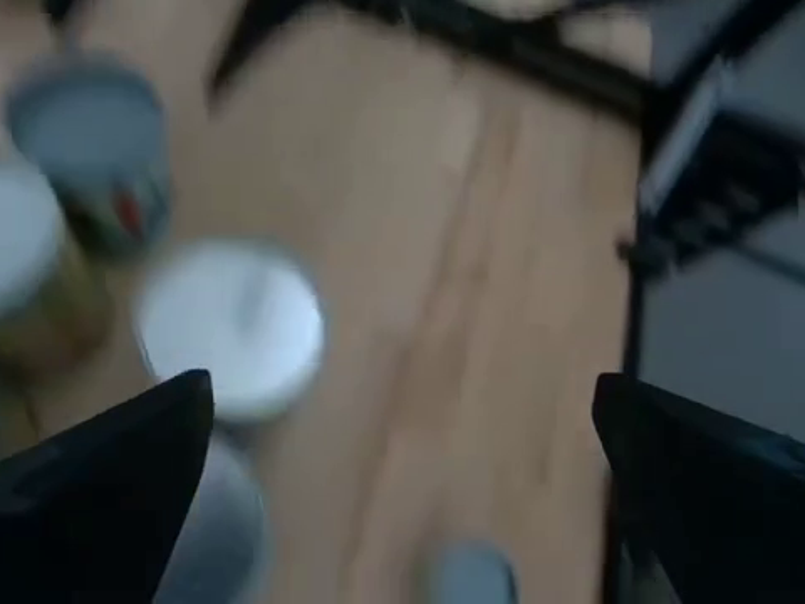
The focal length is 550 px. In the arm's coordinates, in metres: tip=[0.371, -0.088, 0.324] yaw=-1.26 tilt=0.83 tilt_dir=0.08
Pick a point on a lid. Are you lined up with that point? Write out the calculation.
Lid: pixel (228, 311)
Going straight down, the gripper lands at: (271, 526)
Error right in the picture ≈ -0.041 m
Error up in the picture ≈ 0.056 m
Picture right, in the arm's axes = (cos(yaw), sin(yaw)) = (cos(-1.26), sin(-1.26)) = (0.306, -0.952)
Picture up, in the arm's axes = (-sin(yaw), cos(yaw)) = (0.952, 0.306)
Move = error right * picture right + error up * picture up = -0.041 * (0.306, -0.952) + 0.056 * (0.952, 0.306) = (0.041, 0.056) m
Target = tip + move = (0.371, -0.088) + (0.041, 0.056) = (0.412, -0.032) m
Length of the move = sqrt(0.041^2 + 0.056^2) = 0.069 m
Lined up (within 0.02 m)? 0.069 >= 0.02, so no
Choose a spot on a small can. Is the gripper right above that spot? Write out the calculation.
Small can: pixel (83, 111)
Going straight down, the gripper lands at: (271, 526)
Error right in the picture ≈ -0.123 m
Error up in the picture ≈ 0.173 m
Picture right, in the arm's axes = (cos(yaw), sin(yaw)) = (cos(-1.26), sin(-1.26)) = (0.306, -0.952)
Picture up, in the arm's axes = (-sin(yaw), cos(yaw)) = (0.952, 0.306)
Move = error right * picture right + error up * picture up = -0.123 * (0.306, -0.952) + 0.173 * (0.952, 0.306) = (0.127, 0.170) m
Target = tip + move = (0.371, -0.088) + (0.127, 0.170) = (0.498, 0.082) m
Length of the move = sqrt(0.127^2 + 0.170^2) = 0.212 m
Lined up (within 0.02 m)? 0.212 >= 0.02, so no
